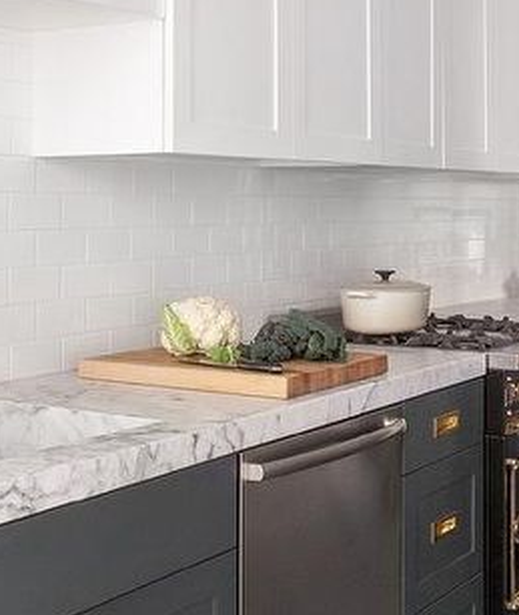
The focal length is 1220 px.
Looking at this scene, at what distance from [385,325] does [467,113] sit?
0.78 m

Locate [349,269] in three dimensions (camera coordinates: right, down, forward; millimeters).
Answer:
(283, -121, 3824)

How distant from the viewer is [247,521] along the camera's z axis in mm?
2173

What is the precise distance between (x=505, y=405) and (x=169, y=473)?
1321mm

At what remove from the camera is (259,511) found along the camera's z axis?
2.20m

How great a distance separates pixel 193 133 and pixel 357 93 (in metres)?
0.73

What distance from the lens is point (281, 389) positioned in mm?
2375

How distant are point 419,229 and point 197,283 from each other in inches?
51.4

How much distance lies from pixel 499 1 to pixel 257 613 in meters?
2.40

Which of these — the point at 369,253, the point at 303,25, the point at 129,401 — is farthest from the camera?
the point at 369,253

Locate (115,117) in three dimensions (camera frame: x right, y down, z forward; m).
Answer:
(-0.30, -0.39, 2.49)

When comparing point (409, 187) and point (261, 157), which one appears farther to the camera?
point (409, 187)

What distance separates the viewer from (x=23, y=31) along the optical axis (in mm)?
2594

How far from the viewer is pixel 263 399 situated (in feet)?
7.79

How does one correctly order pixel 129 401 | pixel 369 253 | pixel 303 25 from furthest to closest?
pixel 369 253, pixel 303 25, pixel 129 401

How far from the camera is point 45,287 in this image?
106 inches

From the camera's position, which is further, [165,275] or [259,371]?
[165,275]

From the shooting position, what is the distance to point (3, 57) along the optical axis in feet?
8.42

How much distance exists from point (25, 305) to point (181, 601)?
0.89 metres

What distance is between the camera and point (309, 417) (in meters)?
2.35

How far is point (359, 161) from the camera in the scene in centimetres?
309

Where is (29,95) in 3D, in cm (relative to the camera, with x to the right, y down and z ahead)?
(-50, -46, 263)

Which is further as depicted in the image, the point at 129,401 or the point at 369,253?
the point at 369,253
